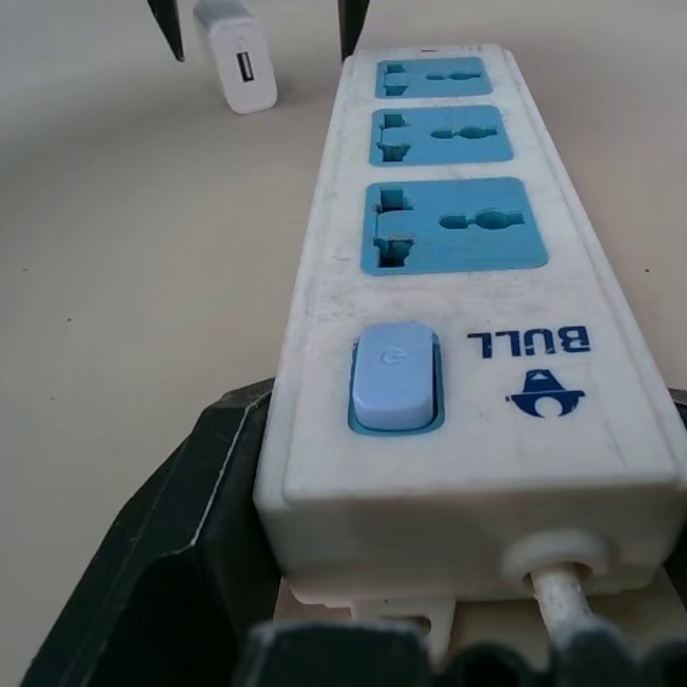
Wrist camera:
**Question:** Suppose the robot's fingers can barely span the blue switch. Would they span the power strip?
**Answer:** no

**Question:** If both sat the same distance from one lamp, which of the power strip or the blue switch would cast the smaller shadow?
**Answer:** the blue switch

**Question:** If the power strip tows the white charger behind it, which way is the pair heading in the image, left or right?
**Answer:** right

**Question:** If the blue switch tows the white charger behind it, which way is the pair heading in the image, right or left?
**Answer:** right

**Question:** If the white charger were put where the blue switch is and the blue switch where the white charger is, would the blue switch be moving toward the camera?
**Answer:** no

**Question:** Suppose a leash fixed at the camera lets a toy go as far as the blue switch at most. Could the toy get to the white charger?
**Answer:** no

